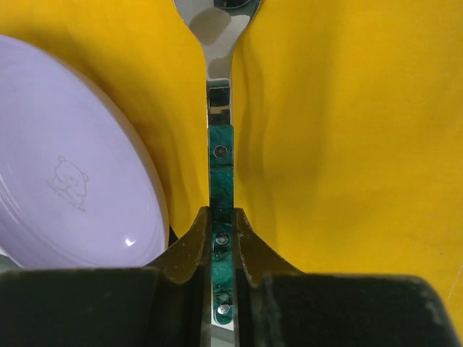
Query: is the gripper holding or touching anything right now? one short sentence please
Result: it looks like the black fingers are gripping the green handle of a metal utensil.
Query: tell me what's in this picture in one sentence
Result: a black gripper is at the green handle of a shiny metal utensil, over a yellow surface with a pale lavender plate on the left that has a little animal drawing on it.
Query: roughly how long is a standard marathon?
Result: about 42 km, or 26.2 miles
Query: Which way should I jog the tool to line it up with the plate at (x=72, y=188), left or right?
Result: Left
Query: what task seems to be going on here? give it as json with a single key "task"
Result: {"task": "picking up or placing a utensil next to a plate"}
